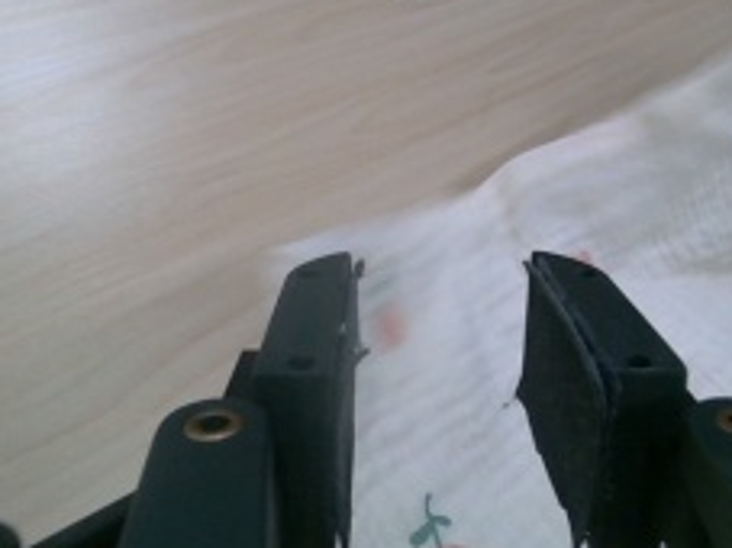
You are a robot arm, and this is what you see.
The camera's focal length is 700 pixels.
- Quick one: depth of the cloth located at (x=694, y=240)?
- ~0.285 metres.
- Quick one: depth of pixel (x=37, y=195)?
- ~0.248 metres.
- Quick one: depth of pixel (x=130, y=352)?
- ~0.217 metres.
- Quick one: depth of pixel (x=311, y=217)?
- ~0.270 metres.
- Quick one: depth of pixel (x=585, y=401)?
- ~0.078 metres.
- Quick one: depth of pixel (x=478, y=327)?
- ~0.250 metres.
